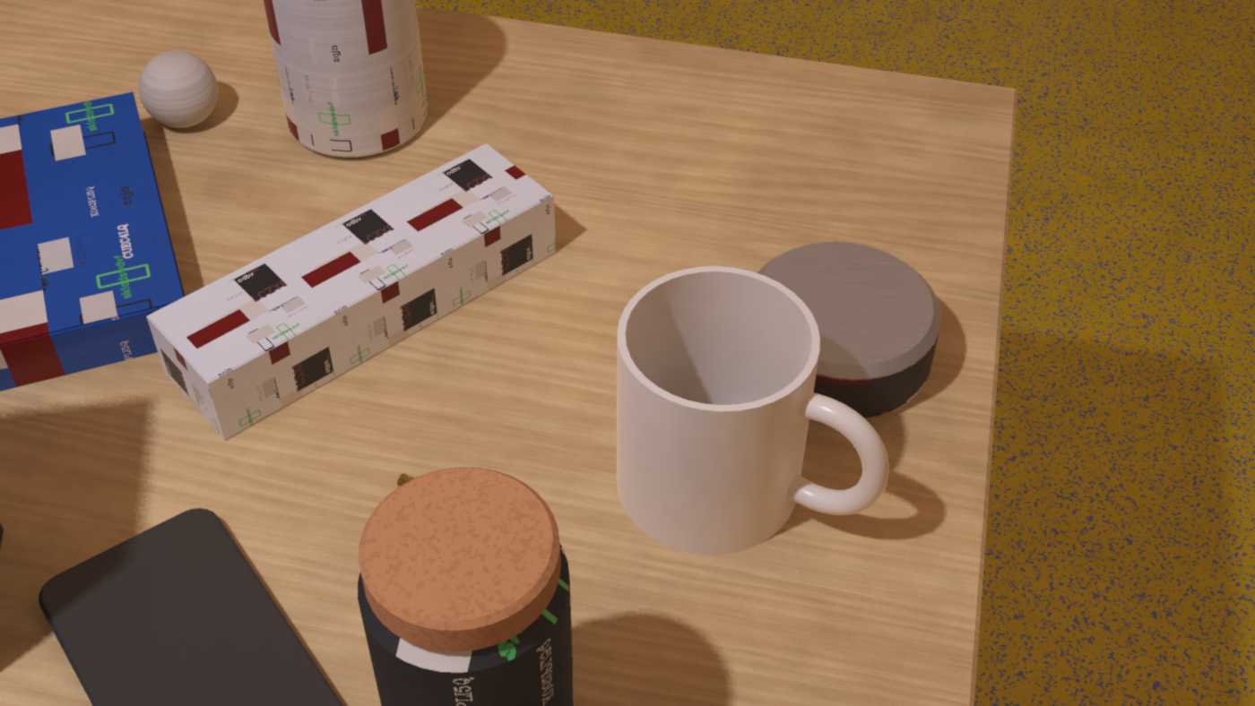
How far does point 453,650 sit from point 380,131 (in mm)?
388

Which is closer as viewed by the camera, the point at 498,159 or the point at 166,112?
the point at 498,159

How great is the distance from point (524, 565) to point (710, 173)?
368 millimetres

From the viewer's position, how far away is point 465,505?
438 mm

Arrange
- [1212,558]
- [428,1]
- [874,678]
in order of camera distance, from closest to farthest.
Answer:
[874,678], [1212,558], [428,1]

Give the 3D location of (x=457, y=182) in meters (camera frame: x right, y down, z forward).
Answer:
(-0.080, -0.080, 0.684)

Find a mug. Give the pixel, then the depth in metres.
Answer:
(725, 451), 0.536 metres

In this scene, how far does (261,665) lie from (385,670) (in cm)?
11.8

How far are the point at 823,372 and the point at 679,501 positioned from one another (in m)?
0.092

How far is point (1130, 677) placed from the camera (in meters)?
1.239

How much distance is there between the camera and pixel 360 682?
542mm

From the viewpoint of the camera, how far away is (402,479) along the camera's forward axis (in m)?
0.599

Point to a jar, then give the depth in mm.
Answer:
[466, 594], 416 mm

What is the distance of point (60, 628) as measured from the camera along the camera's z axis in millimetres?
547

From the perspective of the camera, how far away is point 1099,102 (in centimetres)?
180.0

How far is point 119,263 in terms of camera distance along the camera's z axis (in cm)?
65.9

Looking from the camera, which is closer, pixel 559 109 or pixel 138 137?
pixel 138 137

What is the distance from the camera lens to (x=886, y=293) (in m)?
0.638

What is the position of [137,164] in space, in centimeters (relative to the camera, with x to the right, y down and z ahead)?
(-23.9, -9.2, 70.8)
